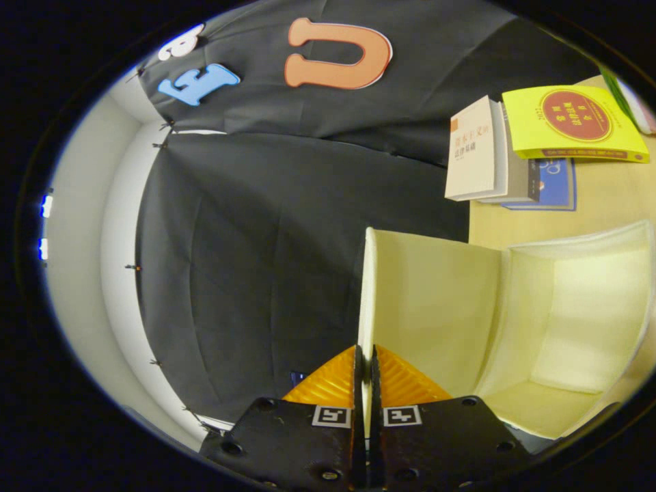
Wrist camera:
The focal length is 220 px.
> The white book located at x=475, y=147 from pixel x=255, y=320, distance, in millimeters?
approx. 986 millimeters
> What's the camera's distance to the white book located at x=475, y=147, in millimeters?
approx. 344 millimeters
> Pixel x=217, y=172 is how far from the camera, in millimeters?
approx. 864 millimeters
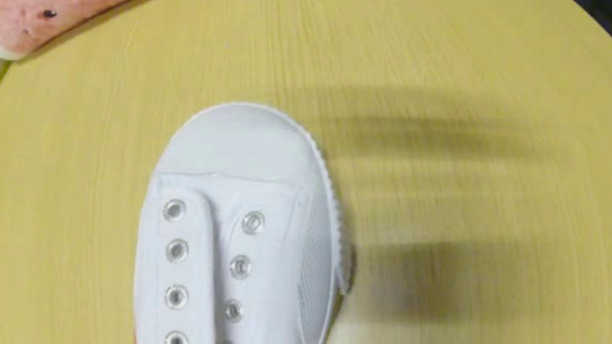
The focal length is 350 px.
> The pale wood-grain round table located at x=493, y=134 from pixel x=568, y=198, distance, in millimeters?
approx. 61 millimeters
> What's the camera's distance to pixel x=80, y=231, in millimeters?
approx. 178 millimeters
> The pale wood-grain round table located at x=493, y=134 is how far from the camera, in millimeters?
approx. 179 millimeters
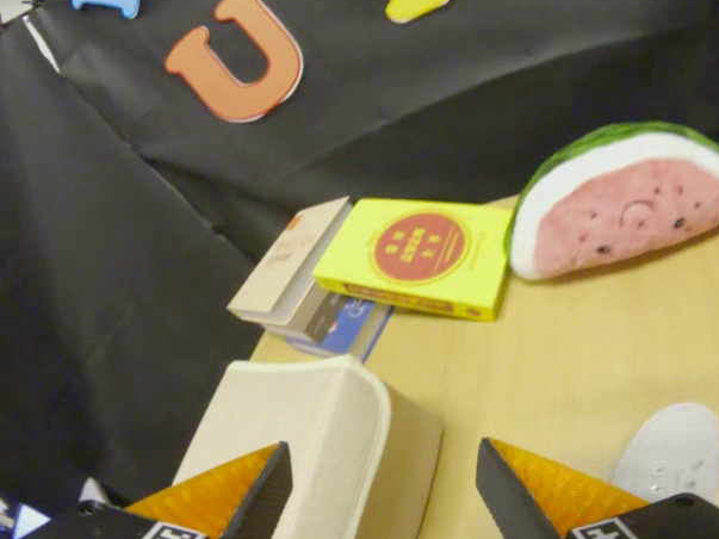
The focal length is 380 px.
> Pixel x=662, y=174 from the counter located at x=668, y=328, distance, in millimeters?
approx. 169 millimeters
> What's the camera's distance to pixel x=358, y=132, in millimeters?
approx. 659 millimeters
> The counter located at x=668, y=328 is how far from the camera, in millimeters?
approx. 276 millimeters
